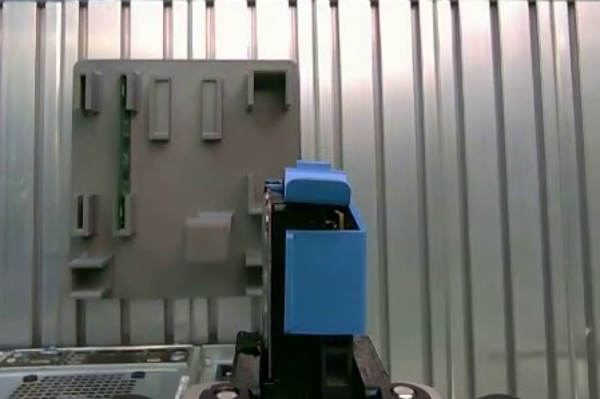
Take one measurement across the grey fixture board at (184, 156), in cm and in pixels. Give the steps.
Actual size ~ 21.5 cm
Edge pixels: (184, 60), (184, 296)
Size in pixels = 296 - 60 = 236 px
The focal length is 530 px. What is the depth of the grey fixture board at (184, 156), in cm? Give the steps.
Distance from the camera = focal length * actual size / size in pixels = 530 * 21.5 / 236 = 48.3 cm
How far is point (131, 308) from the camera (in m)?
0.477
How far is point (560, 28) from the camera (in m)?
0.519
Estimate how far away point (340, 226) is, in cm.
13.8
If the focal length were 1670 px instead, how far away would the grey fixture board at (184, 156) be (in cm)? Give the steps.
Distance from the camera = focal length * actual size / size in pixels = 1670 * 21.5 / 236 = 152.1 cm
